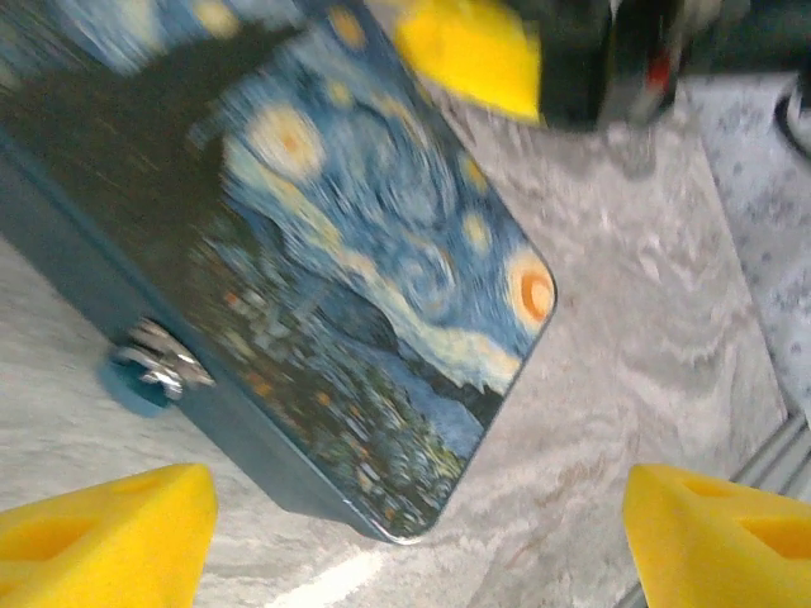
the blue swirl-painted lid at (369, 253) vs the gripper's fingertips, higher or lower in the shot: higher
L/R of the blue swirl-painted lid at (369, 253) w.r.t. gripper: left
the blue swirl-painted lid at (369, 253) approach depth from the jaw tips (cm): 7.2
